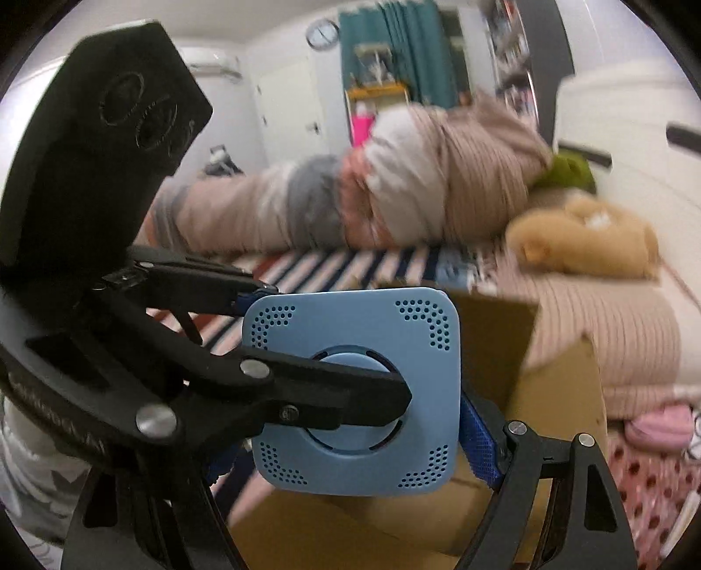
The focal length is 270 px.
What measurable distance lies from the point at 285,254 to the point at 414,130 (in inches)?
18.82

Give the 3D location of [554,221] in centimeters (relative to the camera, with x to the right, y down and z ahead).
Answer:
(33.5, -12.8, 33.7)

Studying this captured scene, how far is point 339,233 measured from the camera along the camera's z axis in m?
0.662

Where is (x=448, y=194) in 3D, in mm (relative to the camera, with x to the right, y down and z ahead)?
(210, -223, 521)

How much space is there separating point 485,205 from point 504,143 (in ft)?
0.548

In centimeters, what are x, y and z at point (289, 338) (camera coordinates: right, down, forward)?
(-2.2, 1.4, 9.4)

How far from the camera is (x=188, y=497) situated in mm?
31

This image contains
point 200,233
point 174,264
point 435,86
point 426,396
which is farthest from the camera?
point 435,86

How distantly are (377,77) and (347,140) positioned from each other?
0.886 metres

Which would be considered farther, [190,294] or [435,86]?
[435,86]

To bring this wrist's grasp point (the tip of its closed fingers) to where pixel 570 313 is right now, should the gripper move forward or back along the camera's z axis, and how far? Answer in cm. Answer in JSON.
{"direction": "forward", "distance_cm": 12.2}

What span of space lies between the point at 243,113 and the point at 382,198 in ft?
10.955

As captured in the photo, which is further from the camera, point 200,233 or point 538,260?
point 200,233

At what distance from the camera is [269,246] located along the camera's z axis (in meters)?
0.737

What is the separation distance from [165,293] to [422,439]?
117mm

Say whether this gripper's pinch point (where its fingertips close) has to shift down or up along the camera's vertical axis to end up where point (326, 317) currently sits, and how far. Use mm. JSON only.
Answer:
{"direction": "up", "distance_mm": 30}

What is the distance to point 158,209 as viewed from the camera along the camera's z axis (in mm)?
725

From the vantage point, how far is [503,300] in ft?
0.552

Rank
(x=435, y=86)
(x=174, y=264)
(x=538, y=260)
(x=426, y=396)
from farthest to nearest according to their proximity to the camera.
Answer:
(x=435, y=86) > (x=538, y=260) > (x=174, y=264) > (x=426, y=396)

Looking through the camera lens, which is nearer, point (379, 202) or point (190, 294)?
point (190, 294)

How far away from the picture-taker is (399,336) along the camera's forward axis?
89mm

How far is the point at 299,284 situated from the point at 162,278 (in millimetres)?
507

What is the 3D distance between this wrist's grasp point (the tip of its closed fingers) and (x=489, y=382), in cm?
15.5

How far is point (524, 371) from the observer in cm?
18.1

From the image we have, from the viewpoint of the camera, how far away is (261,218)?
0.675 m

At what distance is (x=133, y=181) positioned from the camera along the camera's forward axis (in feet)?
0.228

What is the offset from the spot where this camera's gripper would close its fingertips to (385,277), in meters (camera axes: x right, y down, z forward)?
(0.074, -0.084, 0.447)
